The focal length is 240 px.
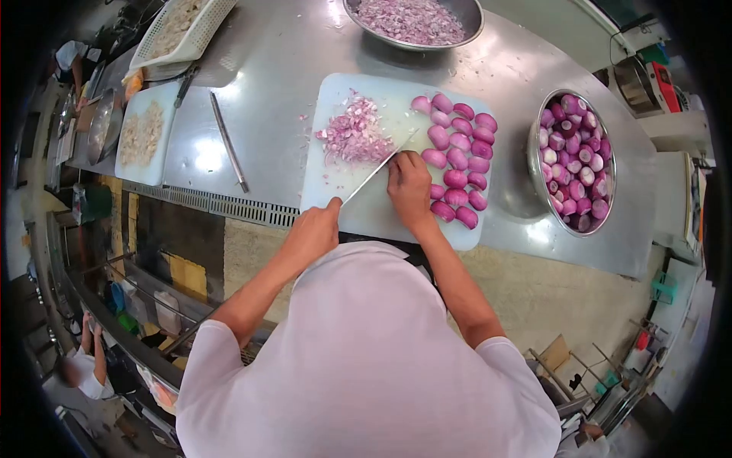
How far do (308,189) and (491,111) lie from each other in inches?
18.47

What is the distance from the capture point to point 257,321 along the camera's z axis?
33.4 cm

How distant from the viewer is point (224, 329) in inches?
10.46

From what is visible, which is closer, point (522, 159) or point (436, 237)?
point (436, 237)

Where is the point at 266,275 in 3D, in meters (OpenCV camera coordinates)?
(-0.155, 0.073, 0.337)

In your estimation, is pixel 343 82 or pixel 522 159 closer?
pixel 343 82

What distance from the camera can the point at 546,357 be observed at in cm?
158.8

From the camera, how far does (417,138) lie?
45.4 cm

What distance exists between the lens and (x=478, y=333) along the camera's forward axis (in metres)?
0.344

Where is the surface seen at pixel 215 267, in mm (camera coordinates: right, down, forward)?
(-1177, 307, 1545)

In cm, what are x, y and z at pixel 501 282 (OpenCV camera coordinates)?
(98.6, 39.3, 146.4)

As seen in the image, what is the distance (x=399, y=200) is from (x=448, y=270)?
0.490ft

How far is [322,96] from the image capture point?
17.23 inches

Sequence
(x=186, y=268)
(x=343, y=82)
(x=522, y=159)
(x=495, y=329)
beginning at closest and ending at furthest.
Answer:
(x=495, y=329) → (x=343, y=82) → (x=522, y=159) → (x=186, y=268)

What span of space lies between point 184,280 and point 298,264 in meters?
2.031

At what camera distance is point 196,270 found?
5.180 ft

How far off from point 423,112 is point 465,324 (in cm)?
42.6

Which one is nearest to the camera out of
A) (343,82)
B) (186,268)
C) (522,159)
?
(343,82)

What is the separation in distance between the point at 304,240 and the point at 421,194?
0.206 m

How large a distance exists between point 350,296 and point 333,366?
123mm

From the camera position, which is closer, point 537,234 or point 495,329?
point 495,329

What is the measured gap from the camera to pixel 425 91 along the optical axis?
44.0 cm

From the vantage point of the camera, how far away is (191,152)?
0.491 m
